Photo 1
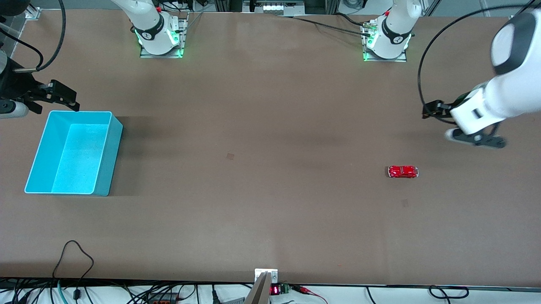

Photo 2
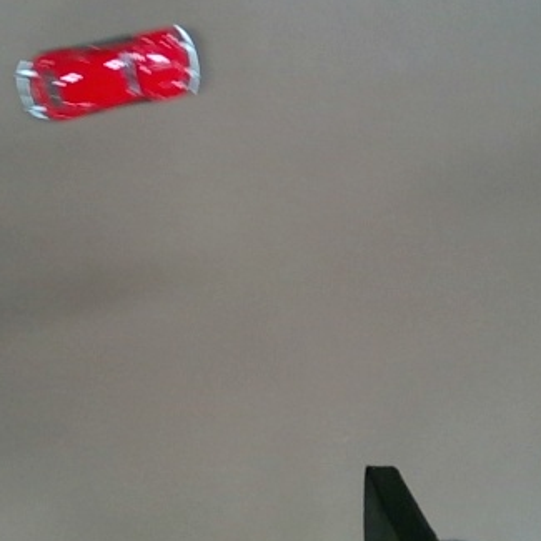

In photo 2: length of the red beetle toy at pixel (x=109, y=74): 126 mm
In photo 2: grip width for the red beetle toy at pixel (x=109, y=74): 42 mm
